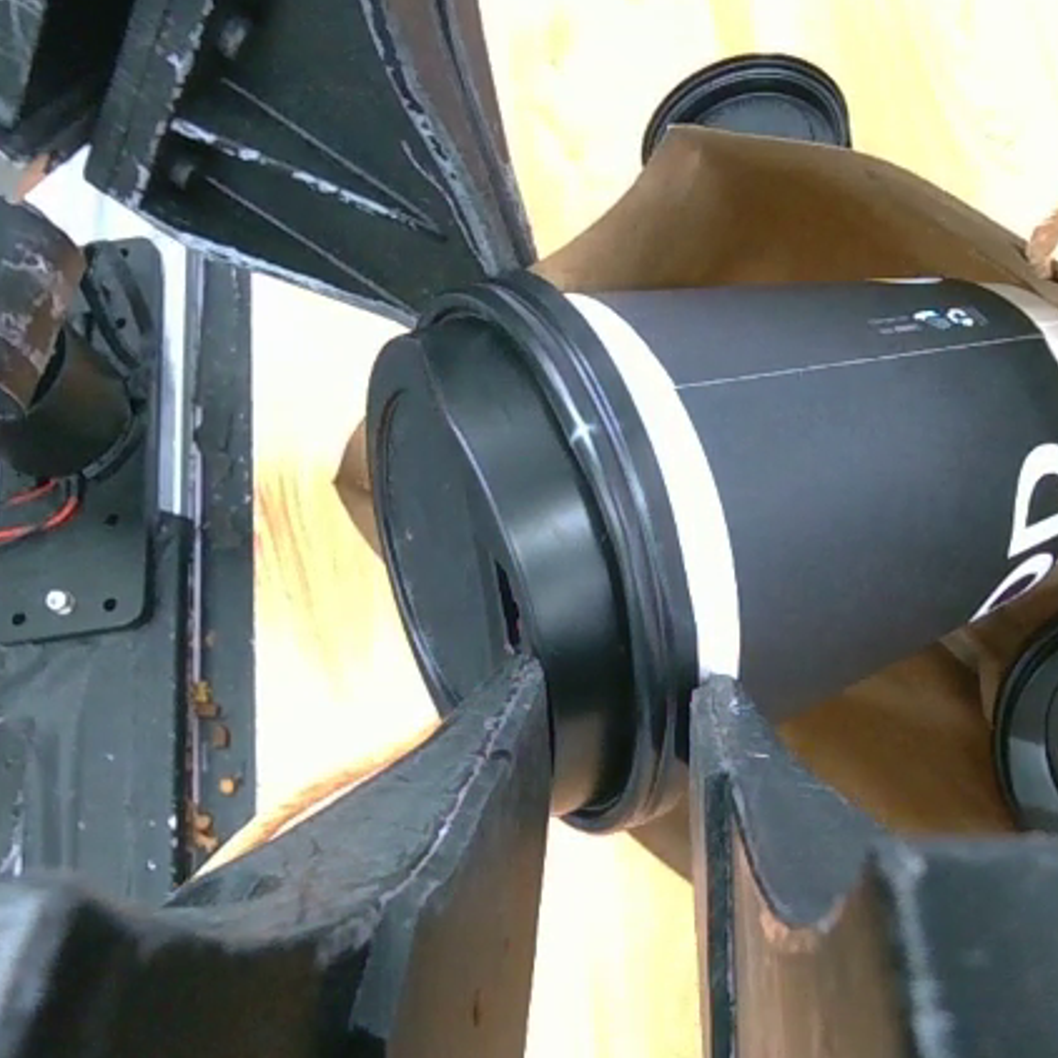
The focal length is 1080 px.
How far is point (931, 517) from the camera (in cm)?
16.6
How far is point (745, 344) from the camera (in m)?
0.16
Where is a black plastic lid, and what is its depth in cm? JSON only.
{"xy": [758, 96], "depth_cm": 48.4}
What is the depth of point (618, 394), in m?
0.14
